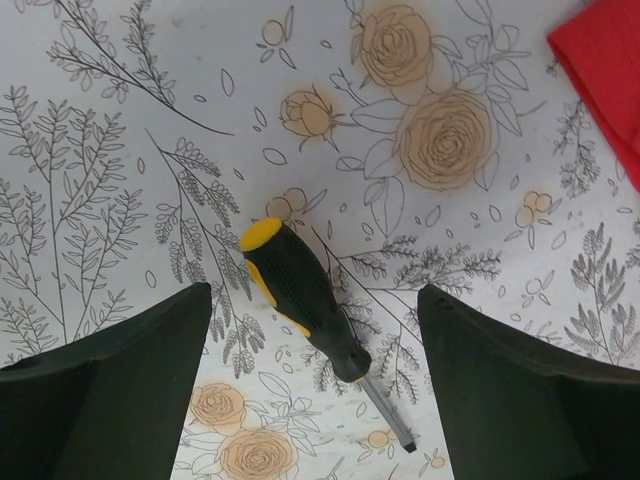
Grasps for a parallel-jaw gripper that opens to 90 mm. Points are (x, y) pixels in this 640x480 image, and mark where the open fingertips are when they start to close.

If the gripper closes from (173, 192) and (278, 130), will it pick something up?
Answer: No

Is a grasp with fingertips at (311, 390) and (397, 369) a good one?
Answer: No

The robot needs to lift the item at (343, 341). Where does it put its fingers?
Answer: [[265, 322], [358, 273]]

